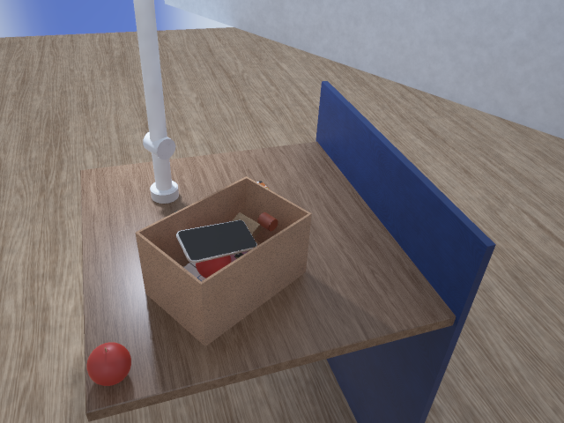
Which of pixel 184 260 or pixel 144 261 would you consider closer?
pixel 144 261

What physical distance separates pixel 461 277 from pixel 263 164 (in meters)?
0.723

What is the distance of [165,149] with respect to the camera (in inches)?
48.94

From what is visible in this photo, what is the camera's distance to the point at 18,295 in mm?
2113

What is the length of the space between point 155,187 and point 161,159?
3.93 inches

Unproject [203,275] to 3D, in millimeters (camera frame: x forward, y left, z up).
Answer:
(986, 158, -128)

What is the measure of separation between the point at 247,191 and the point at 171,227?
0.707 ft

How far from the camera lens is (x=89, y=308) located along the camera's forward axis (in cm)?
102.5

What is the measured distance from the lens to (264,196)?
3.684 ft

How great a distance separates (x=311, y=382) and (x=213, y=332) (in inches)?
38.99

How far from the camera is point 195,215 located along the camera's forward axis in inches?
41.99

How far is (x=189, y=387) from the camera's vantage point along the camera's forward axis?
0.892 meters

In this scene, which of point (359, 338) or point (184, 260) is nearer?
point (359, 338)

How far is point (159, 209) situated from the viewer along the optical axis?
131.2 cm

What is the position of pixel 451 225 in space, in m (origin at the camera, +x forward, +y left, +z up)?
(1.017, -0.353, -0.028)

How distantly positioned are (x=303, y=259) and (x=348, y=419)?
89.1cm

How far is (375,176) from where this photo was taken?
1.300m

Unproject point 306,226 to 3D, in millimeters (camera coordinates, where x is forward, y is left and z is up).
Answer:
(1049, -52, -33)

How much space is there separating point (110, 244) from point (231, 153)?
52.3 centimetres

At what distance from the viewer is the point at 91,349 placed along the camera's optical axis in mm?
945
